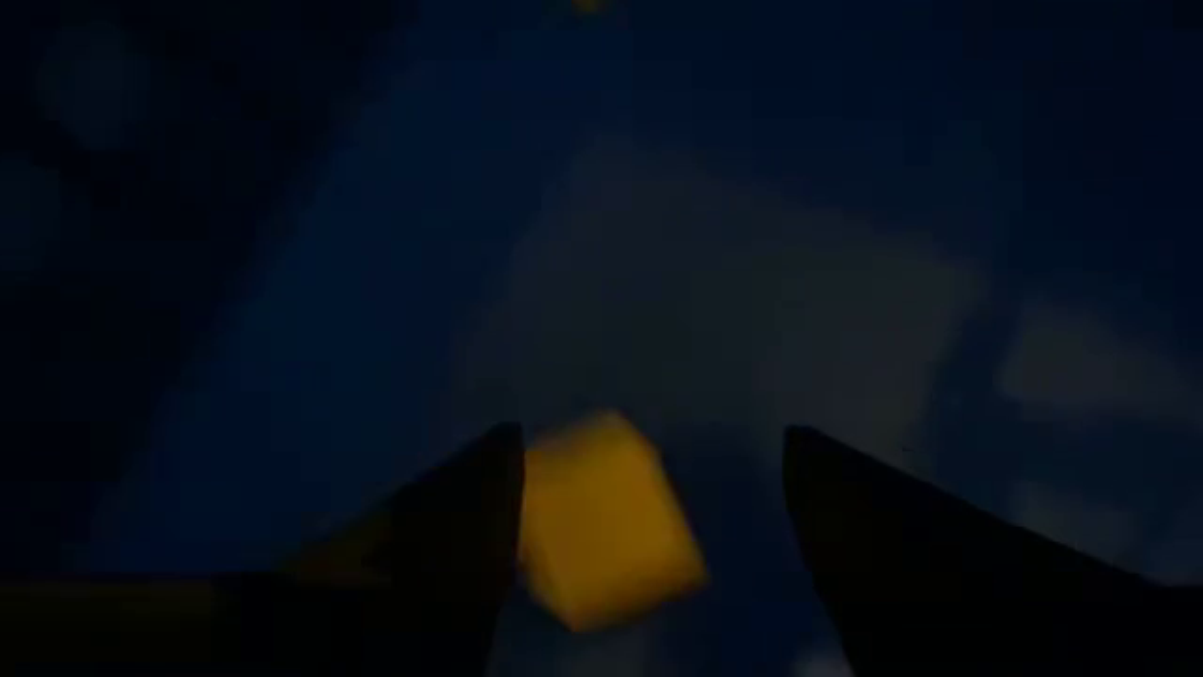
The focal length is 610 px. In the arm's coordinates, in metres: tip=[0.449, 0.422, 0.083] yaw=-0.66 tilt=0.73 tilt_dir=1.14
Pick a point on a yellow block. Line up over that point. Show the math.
Yellow block: at (600, 518)
Where the gripper would land: (680, 479)
Gap right in the image: about -0.014 m
Gap up in the image: about -0.011 m
Image right, in the arm's axes = (cos(yaw), sin(yaw)) = (cos(-0.66), sin(-0.66)) = (0.790, -0.613)
Image up, in the arm's axes = (-sin(yaw), cos(yaw)) = (0.613, 0.790)
Move = gap right * image right + gap up * image up = -0.014 * (0.790, -0.613) + (-0.011) * (0.613, 0.790) = (-0.018, 0.000) m
New position = tip + move = (0.449, 0.422) + (-0.018, 0.000) = (0.431, 0.422) m
Distance to move = sqrt((-0.018)^2 + 0.000^2) = 0.018 m
Already lined up (within 0.02 m)? 0.018 < 0.02, so yes
